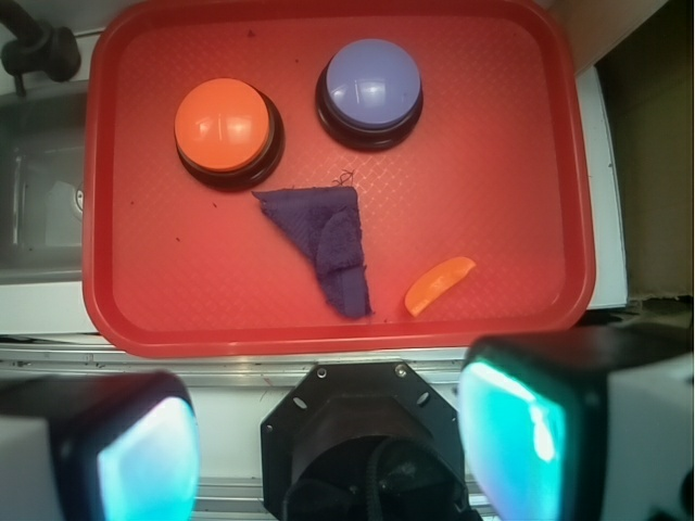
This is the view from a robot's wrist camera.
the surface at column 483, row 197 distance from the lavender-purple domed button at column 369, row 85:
126 mm
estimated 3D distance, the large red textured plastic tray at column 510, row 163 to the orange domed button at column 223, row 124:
229 mm
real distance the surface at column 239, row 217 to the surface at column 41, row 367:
204 mm
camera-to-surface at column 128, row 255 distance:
278 mm
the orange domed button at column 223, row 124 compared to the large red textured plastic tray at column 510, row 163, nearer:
the orange domed button
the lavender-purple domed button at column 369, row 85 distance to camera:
255 mm
